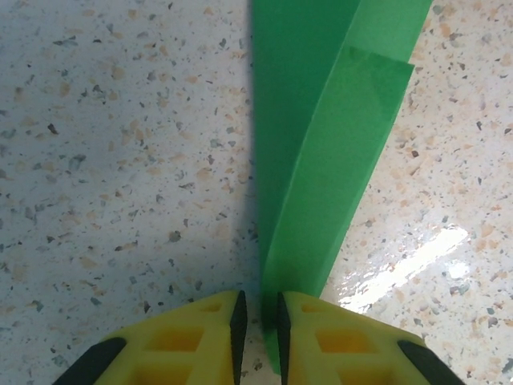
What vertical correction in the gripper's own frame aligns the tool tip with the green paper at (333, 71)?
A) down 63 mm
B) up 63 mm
B

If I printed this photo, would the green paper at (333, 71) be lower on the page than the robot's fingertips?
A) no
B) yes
A

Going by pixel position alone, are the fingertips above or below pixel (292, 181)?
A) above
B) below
B

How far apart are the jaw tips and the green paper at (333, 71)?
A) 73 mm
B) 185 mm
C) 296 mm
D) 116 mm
A

